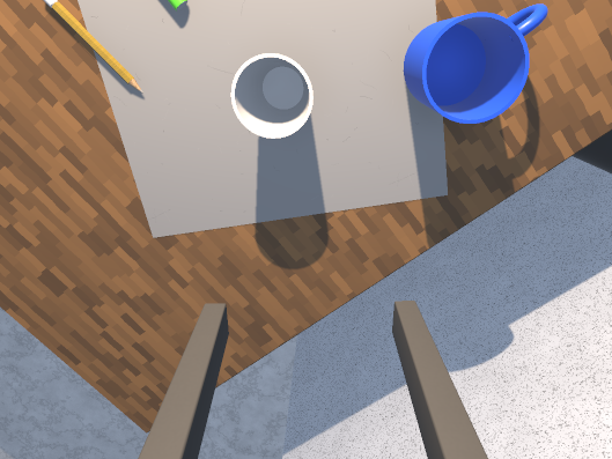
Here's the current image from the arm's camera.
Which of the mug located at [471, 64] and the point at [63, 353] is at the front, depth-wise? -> mug located at [471, 64]
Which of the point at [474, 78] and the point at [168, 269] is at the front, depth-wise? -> point at [474, 78]
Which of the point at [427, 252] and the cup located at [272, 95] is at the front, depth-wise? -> cup located at [272, 95]
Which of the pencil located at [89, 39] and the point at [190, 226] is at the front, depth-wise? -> pencil located at [89, 39]
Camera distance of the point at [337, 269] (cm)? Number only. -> 52.5
